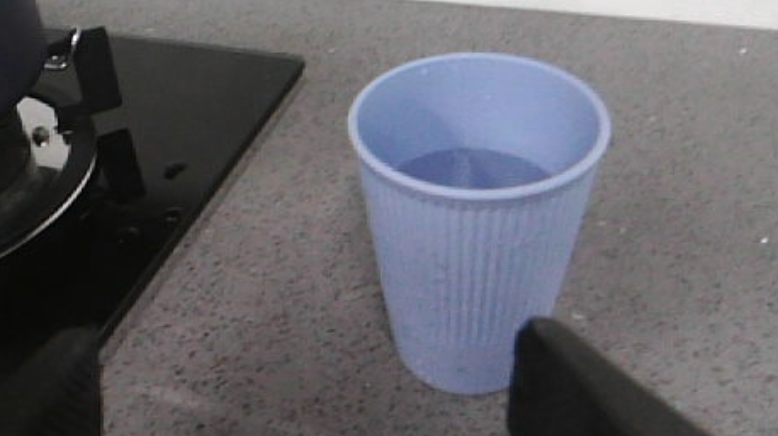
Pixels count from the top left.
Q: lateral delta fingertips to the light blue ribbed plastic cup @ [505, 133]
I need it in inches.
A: 2.9 right
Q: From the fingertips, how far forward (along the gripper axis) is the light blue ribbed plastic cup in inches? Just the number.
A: 7.5
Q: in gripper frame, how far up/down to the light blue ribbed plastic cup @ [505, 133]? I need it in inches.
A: 1.1 down
